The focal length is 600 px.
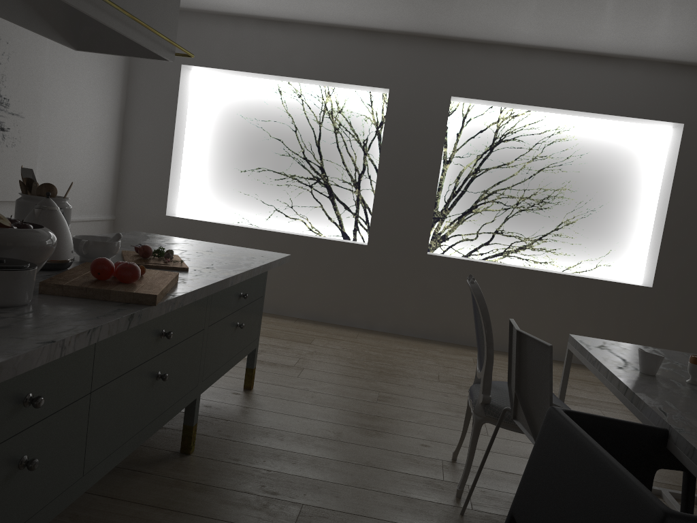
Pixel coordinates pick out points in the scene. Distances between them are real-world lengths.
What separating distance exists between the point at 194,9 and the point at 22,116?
1.75 m

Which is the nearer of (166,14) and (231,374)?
(166,14)

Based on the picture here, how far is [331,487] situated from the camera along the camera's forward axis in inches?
88.0

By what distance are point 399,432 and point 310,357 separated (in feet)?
3.91

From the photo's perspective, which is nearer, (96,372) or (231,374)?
(96,372)

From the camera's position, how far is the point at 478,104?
5.12 meters

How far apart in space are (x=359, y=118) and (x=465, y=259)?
1.55 meters

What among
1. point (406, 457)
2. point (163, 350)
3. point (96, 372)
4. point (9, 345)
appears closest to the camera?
point (9, 345)

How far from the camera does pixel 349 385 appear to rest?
11.4 ft

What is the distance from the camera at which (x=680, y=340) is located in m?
4.70

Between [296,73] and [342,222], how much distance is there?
1.32 meters

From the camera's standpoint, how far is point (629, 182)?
5.03 m

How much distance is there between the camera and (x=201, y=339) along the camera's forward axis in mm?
2259

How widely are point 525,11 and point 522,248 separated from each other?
2.03 m

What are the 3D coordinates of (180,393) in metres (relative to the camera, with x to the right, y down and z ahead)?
(-0.59, 0.47, 2.13)

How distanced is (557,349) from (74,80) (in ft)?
13.7

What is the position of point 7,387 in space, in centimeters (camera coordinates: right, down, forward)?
(-67, 25, 118)

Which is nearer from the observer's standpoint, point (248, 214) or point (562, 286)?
point (562, 286)

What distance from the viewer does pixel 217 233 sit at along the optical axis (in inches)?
201

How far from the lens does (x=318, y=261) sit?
197 inches

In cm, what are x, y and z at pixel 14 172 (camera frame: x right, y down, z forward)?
(-210, -56, 380)

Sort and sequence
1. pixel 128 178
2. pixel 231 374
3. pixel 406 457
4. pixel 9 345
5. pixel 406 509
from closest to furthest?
pixel 9 345 < pixel 406 509 < pixel 406 457 < pixel 231 374 < pixel 128 178

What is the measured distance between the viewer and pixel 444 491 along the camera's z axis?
2.33 m
